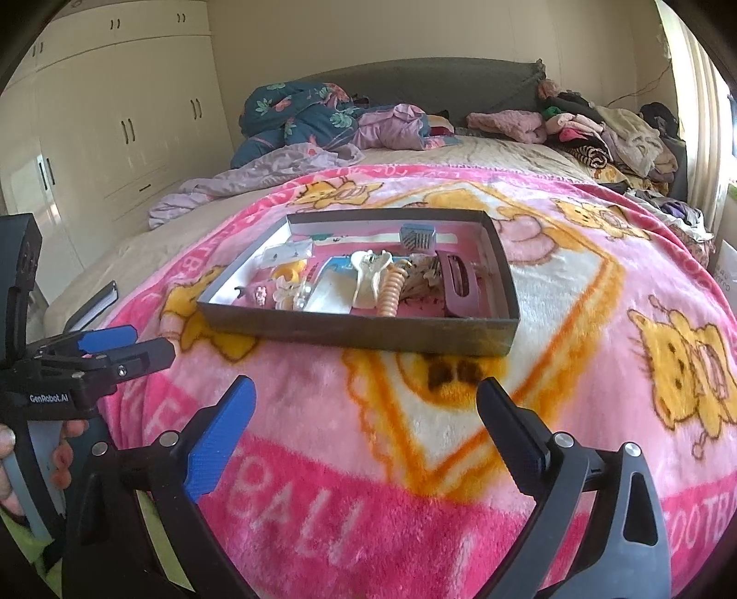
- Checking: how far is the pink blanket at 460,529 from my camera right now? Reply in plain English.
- About 4.7in.
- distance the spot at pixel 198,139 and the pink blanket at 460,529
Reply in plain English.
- 118.9in
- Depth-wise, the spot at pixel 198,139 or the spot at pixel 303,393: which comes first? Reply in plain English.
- That would be the spot at pixel 303,393.
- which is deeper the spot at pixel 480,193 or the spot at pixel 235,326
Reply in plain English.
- the spot at pixel 480,193
